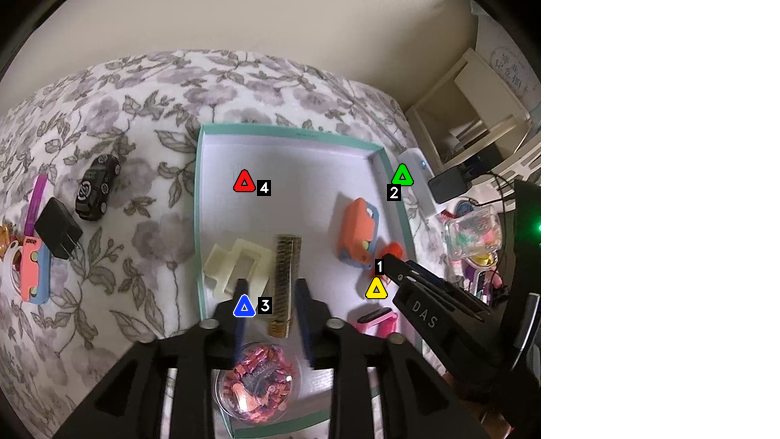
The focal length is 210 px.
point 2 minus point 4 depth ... 76mm
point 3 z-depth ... 97mm
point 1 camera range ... 185mm
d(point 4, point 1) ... 170mm
